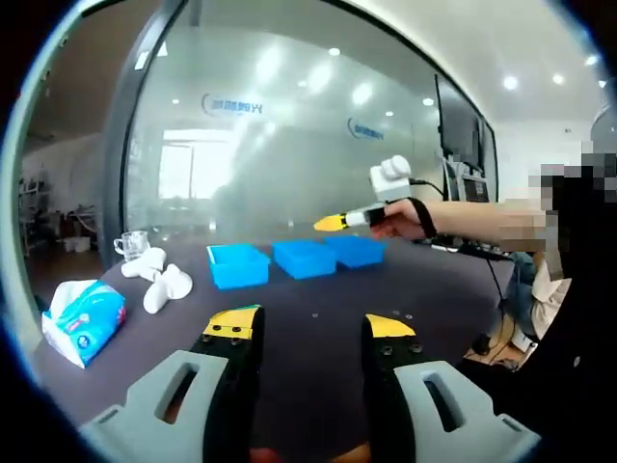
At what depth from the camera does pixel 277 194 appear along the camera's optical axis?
30.26 inches

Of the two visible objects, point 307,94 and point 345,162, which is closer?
point 307,94

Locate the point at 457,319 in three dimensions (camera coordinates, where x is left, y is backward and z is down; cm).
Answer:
(-23.3, -24.4, 15.9)

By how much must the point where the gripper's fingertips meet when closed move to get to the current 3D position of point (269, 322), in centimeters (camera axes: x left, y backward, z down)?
(6.2, -14.2, 9.5)

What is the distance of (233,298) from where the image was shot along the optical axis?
1.072ft

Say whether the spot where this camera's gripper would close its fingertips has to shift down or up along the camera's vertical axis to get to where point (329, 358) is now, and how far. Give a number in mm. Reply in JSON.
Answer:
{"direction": "down", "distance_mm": 106}

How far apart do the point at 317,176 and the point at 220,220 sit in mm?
428

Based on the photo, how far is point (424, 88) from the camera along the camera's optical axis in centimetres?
116.9

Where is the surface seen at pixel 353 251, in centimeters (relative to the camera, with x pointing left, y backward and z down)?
(-10.0, -51.6, 7.5)

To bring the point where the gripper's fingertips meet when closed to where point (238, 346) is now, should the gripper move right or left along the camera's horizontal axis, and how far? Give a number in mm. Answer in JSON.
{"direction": "left", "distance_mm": 26}

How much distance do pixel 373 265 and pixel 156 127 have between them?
85.7cm

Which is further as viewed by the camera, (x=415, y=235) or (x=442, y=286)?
(x=442, y=286)

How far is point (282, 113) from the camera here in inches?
28.67

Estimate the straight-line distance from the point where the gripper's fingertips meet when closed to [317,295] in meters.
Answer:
0.253

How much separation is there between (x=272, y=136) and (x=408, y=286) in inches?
26.71

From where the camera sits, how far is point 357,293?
1.214 ft

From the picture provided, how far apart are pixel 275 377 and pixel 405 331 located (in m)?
0.158

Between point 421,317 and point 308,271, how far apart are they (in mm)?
261

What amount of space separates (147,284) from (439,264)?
0.753m

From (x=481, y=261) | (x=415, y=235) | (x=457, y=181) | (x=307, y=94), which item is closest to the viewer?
(x=415, y=235)

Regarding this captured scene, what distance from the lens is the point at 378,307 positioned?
317 millimetres

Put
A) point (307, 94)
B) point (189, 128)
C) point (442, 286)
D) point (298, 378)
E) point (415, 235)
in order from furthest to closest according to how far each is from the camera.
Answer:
point (307, 94)
point (189, 128)
point (442, 286)
point (415, 235)
point (298, 378)

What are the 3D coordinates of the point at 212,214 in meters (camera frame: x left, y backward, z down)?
(0.361, -0.663, -0.027)

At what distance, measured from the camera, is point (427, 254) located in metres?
0.647

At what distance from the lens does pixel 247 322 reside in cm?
8.2

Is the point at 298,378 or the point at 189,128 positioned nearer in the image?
the point at 298,378

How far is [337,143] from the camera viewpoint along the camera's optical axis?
34.06 inches
